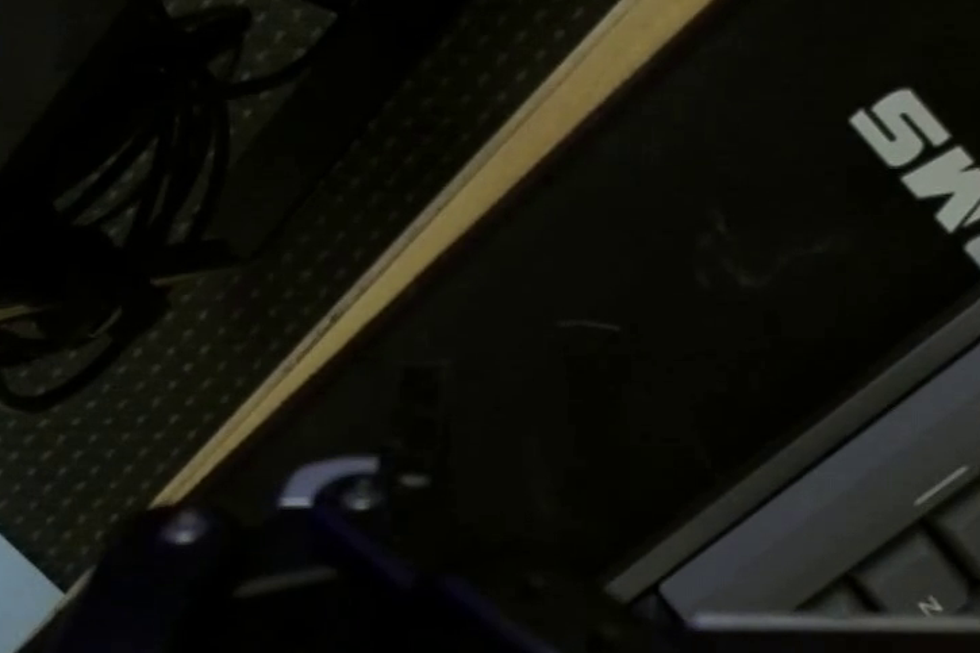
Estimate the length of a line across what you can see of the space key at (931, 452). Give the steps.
Actual size ≈ 2.0 cm
Opposite edges: (897, 407), (959, 489)
Size in the image = √((959 − 897)² + (489 − 407)²) = 103 px
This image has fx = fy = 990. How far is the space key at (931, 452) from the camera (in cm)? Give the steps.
Depth = focal length × actual size ÷ size in the image = 990 × 2.0 ÷ 103 = 19.2 cm
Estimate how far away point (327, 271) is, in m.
1.050
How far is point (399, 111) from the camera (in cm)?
101.0
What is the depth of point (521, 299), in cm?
22.9
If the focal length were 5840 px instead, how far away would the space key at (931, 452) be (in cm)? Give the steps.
Depth = focal length × actual size ÷ size in the image = 5840 × 2.0 ÷ 103 = 113.4 cm
